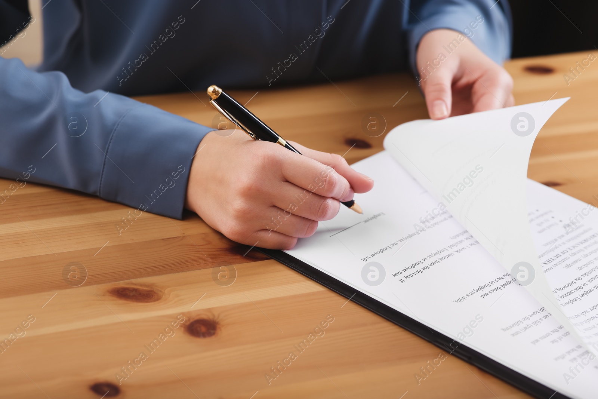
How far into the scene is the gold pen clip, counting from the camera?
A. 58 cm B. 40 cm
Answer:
B
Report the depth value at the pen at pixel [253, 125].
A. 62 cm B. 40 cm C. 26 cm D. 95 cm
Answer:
B
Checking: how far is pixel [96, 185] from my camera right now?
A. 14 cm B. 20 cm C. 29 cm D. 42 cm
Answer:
D
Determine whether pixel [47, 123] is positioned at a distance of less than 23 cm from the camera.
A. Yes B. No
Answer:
B
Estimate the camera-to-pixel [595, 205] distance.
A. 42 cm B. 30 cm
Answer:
A
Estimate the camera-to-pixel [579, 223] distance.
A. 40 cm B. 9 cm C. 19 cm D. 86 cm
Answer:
A
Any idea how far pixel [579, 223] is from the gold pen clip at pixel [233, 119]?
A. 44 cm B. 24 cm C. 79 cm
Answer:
B
